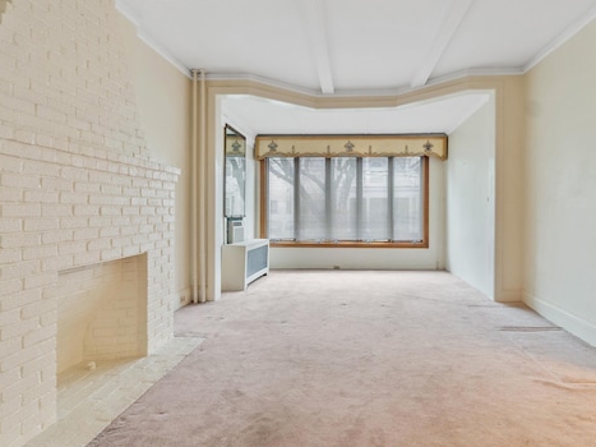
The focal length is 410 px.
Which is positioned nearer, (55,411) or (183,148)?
(55,411)

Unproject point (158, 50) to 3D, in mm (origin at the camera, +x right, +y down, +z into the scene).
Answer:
(-1303, -1642, 3968)

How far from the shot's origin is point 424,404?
2231 mm

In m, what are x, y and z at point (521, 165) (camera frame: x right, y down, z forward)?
(2.48, -0.64, 4.29)

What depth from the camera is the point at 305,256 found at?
7616mm

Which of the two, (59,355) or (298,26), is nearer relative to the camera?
(59,355)

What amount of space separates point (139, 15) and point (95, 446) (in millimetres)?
3014

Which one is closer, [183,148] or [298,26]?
[298,26]

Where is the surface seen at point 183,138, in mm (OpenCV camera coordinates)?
(-1241, -936, 4608)

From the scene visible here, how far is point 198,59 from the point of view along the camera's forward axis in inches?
171

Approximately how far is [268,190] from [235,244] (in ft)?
7.98

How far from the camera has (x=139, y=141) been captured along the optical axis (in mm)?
3025

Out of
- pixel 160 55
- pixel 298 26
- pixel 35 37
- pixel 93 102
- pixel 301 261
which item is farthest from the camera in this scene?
pixel 301 261

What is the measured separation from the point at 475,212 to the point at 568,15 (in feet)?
9.25

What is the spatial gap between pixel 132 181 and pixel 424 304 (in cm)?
325

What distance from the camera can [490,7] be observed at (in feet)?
9.61

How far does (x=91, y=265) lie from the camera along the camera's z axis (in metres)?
2.63

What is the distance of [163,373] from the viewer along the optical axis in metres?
2.78

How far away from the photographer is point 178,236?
4.45m

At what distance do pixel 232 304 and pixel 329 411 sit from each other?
263cm

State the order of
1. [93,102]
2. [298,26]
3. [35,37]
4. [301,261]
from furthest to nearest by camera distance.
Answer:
[301,261] > [298,26] > [93,102] > [35,37]

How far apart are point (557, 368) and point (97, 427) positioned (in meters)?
2.74

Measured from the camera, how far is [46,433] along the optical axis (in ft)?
6.92
